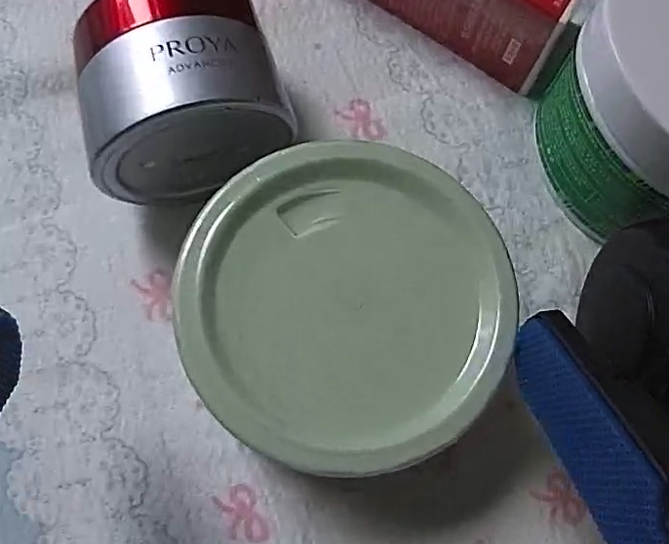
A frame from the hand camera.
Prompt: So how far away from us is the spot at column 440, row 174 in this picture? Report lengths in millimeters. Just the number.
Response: 122

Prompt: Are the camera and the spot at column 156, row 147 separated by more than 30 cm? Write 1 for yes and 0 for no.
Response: 0

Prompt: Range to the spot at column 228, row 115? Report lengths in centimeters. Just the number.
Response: 13.0

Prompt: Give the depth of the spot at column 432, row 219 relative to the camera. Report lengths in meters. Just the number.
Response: 0.123

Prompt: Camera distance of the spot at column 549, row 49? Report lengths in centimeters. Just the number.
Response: 15.7

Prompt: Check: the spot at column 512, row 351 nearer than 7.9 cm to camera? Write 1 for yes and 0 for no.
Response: 0

